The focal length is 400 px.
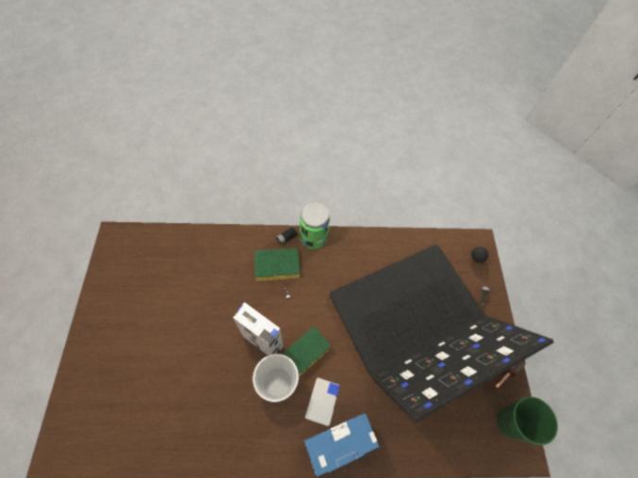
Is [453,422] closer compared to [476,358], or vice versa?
[476,358]

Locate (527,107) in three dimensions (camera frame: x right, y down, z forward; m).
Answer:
(1.201, -0.759, 2.245)

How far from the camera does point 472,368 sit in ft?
2.560

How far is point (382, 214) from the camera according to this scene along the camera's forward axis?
188.4 centimetres

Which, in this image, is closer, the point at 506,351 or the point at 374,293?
the point at 506,351

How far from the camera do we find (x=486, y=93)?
2281 millimetres

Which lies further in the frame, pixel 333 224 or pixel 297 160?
pixel 297 160

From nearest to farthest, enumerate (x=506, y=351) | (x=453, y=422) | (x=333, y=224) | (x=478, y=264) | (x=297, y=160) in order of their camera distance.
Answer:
(x=506, y=351) < (x=453, y=422) < (x=478, y=264) < (x=333, y=224) < (x=297, y=160)

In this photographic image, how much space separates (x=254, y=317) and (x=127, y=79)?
6.563 feet

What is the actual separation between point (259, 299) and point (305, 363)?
0.643ft

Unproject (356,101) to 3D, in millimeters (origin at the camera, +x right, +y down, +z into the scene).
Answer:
(212, -779, 2207)

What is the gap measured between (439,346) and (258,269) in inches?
18.13

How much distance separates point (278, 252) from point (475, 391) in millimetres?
560

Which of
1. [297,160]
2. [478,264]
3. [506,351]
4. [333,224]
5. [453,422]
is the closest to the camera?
[506,351]

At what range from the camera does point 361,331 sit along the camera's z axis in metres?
0.936

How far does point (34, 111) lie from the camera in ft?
6.786

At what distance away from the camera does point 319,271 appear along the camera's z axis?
101.2 cm

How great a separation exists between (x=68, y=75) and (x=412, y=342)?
2349mm

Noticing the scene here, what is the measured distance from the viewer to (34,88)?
7.015 ft

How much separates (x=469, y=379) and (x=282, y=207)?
1285 millimetres

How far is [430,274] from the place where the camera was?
1.008m

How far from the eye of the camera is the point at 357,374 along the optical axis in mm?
905

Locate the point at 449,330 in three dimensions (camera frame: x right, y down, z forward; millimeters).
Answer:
(312, 219, 946)
